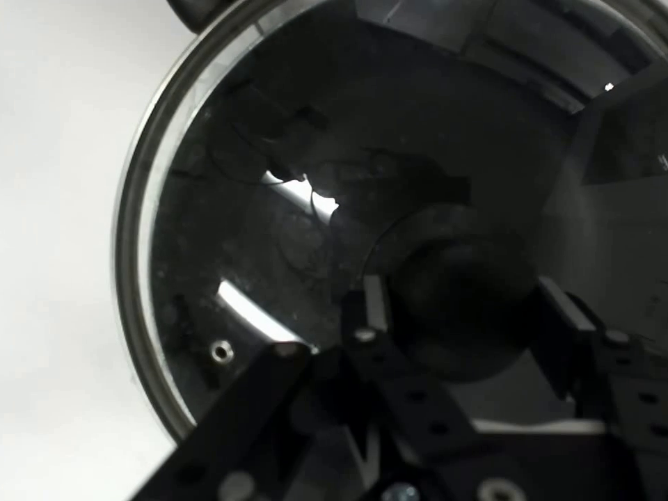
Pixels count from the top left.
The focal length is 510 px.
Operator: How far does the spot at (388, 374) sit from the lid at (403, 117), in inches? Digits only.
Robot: 5.0
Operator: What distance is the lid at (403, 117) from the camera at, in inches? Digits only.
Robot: 8.0
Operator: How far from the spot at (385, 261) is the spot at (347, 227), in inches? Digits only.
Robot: 1.7
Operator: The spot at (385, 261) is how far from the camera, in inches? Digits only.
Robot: 6.5
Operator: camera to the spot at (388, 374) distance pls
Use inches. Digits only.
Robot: 4.2
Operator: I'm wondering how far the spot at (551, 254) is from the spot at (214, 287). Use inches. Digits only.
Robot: 5.5
